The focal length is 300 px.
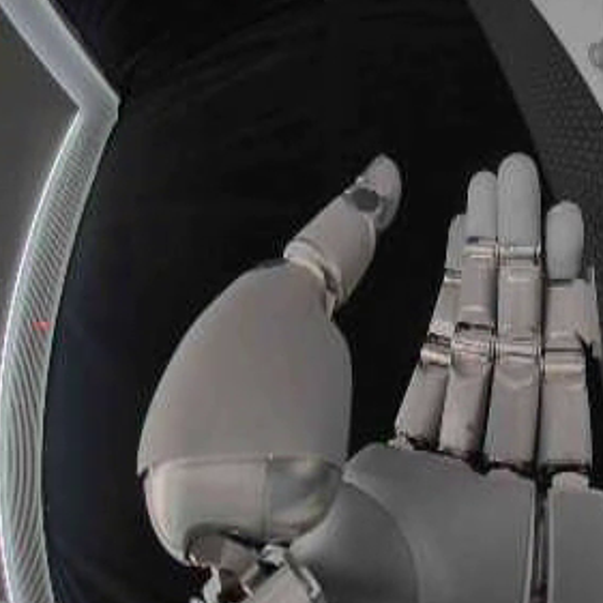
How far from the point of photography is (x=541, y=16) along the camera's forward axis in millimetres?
171

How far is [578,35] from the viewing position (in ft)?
0.420

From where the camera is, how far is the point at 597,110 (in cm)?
13.5

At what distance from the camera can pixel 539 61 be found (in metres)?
0.206

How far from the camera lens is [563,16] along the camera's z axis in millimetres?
138

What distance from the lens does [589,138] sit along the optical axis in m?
0.158

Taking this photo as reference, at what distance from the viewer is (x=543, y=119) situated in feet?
0.766

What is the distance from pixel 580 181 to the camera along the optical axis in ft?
0.618

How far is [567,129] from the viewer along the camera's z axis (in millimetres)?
190
